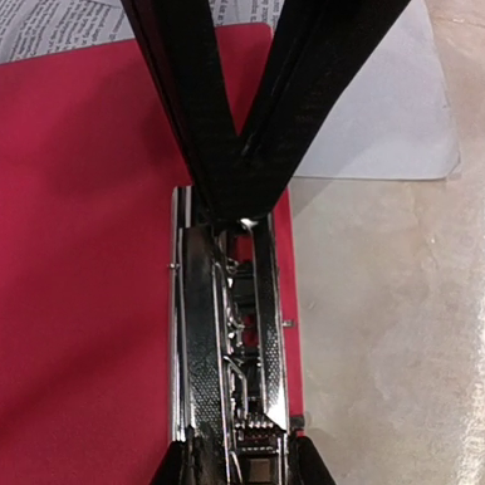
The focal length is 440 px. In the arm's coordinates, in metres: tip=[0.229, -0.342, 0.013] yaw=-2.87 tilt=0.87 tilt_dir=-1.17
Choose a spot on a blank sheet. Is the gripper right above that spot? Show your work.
Blank sheet: pixel (371, 98)
Where the gripper would land: (239, 456)
Error right in the picture ≈ 0.044 m
Error up in the picture ≈ 0.102 m
Picture right, in the arm's axes = (cos(yaw), sin(yaw)) = (cos(-2.87), sin(-2.87)) = (-0.963, -0.268)
Picture up, in the arm's axes = (-sin(yaw), cos(yaw)) = (0.268, -0.963)
Move = error right × picture right + error up × picture up = 0.044 × (-0.963, -0.268) + 0.102 × (0.268, -0.963) = (-0.015, -0.110) m
Target = tip + move = (0.229, -0.342) + (-0.015, -0.110) = (0.214, -0.452) m
Length of the move = √((-0.015)² + (-0.110)²) = 0.111 m
Lined up (within 0.02 m)? 0.111 ≥ 0.02, so no
